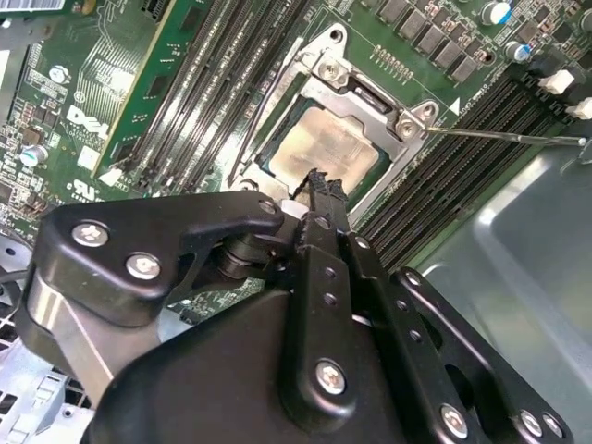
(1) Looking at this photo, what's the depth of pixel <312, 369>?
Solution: 0.062 m
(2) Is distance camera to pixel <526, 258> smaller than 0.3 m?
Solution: Yep
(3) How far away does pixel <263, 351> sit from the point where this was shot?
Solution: 0.069 m
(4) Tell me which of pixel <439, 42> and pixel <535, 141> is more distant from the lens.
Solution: Pixel <535, 141>
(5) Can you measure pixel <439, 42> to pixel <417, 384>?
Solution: 0.142 m
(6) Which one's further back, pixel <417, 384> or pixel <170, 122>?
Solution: Pixel <170, 122>
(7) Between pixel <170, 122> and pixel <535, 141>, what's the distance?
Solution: 0.177 m
